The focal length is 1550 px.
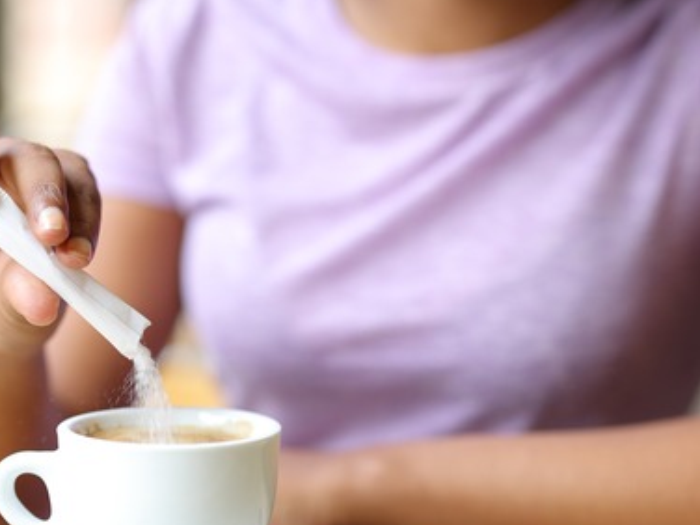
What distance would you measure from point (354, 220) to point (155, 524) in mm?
642

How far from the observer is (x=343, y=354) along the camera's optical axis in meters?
1.32

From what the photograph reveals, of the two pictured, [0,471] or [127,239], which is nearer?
[0,471]

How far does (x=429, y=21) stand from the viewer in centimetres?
137

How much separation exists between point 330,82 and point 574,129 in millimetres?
220

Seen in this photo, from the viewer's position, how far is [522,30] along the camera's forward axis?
136 cm

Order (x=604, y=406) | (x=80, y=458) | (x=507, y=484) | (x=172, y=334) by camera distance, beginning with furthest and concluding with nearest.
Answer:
1. (x=172, y=334)
2. (x=604, y=406)
3. (x=507, y=484)
4. (x=80, y=458)

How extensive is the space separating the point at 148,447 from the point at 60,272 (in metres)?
0.10

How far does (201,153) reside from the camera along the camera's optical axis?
1409 mm

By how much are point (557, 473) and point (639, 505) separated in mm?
54

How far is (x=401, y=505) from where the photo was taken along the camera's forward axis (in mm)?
997

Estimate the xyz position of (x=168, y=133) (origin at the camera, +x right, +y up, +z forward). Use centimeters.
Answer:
(-17, 12, 142)

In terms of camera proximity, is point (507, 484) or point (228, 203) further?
point (228, 203)

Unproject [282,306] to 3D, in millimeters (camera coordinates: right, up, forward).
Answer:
(-58, -38, 1332)

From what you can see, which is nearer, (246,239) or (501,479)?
(501,479)

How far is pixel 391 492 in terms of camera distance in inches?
39.4

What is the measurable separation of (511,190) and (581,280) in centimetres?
10

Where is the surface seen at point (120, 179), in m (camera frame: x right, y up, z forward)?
(-0.21, 0.07, 1.40)

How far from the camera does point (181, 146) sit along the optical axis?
141 centimetres

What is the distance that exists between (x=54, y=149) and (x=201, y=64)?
639 mm

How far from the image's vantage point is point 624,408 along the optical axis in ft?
4.31

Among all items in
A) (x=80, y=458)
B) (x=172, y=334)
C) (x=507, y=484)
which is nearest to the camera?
(x=80, y=458)

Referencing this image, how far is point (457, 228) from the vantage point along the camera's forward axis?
4.28 feet
